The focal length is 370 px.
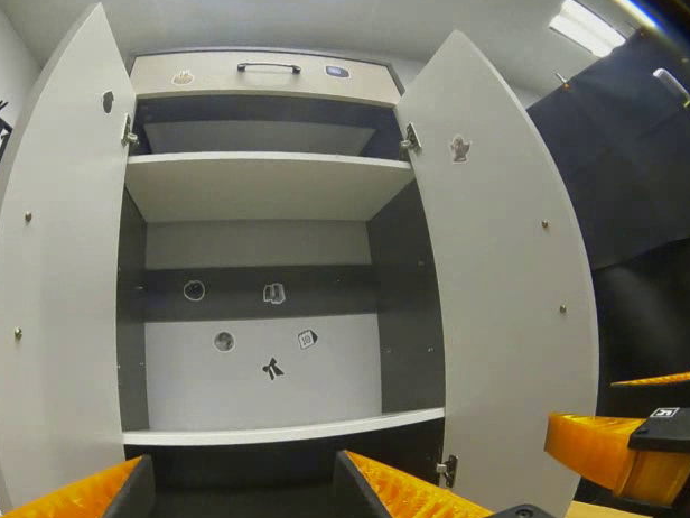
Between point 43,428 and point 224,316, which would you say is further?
point 224,316

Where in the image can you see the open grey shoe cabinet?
(267, 190)

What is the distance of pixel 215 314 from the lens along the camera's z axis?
630mm

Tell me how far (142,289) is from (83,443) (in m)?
0.405

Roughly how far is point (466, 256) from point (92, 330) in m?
0.457

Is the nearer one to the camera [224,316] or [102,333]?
[102,333]

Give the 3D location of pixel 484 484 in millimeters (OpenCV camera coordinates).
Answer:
(201, 301, 343)

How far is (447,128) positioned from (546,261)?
0.266 m

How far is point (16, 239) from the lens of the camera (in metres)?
0.159

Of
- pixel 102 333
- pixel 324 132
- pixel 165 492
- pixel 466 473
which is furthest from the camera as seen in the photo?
pixel 324 132

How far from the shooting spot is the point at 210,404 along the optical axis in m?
0.581

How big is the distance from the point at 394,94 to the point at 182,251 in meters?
0.555

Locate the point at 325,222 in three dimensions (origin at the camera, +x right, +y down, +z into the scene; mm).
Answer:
(-39, -87, 756)

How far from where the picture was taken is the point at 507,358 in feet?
1.222

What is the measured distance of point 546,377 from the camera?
0.314 meters

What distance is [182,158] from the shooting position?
458mm

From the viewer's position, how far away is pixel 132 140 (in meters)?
0.441

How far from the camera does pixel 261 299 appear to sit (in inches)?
26.27
